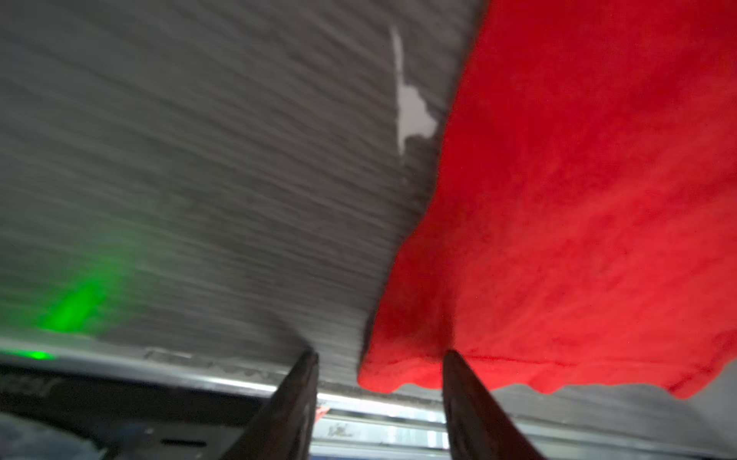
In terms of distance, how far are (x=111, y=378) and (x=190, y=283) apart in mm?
54

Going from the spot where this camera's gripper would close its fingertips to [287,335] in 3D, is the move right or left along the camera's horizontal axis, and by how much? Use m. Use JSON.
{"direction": "left", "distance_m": 0.029}

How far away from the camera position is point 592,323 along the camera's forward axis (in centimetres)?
9.6

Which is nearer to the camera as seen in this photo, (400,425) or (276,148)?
(276,148)

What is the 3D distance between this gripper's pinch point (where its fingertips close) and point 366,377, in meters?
0.013

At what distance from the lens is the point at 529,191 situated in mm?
62

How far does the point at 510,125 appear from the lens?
0.055m

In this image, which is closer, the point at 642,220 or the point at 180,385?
the point at 642,220

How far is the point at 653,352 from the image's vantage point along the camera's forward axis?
0.113 meters

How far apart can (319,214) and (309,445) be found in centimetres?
7.4

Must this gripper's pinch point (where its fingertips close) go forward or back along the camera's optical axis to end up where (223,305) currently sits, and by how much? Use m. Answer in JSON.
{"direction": "back", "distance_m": 0.018}

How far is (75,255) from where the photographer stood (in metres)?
0.062

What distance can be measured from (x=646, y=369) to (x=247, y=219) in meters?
0.182

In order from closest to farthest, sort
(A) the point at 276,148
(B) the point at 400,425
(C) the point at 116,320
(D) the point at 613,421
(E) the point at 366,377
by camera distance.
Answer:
(A) the point at 276,148, (C) the point at 116,320, (E) the point at 366,377, (B) the point at 400,425, (D) the point at 613,421

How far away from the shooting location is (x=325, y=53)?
0.148 feet

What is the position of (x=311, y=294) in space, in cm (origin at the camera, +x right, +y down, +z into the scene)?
(-1.9, 2.1, 7.7)

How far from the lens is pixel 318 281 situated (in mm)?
75

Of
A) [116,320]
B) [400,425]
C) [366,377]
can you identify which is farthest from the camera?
[400,425]

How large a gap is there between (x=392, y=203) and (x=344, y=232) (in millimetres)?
14

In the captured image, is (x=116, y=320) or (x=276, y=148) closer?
(x=276, y=148)

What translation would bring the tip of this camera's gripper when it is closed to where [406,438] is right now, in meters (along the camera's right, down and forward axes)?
(0.017, 0.061, 0.047)

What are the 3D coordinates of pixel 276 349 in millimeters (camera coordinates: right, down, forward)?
(-35, 42, 91)

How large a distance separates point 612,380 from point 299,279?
0.155 m

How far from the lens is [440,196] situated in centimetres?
6.3

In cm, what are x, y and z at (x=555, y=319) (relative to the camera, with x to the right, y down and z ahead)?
(6.4, 3.3, 9.2)

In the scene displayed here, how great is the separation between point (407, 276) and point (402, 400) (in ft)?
0.255

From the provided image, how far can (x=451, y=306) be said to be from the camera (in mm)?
82
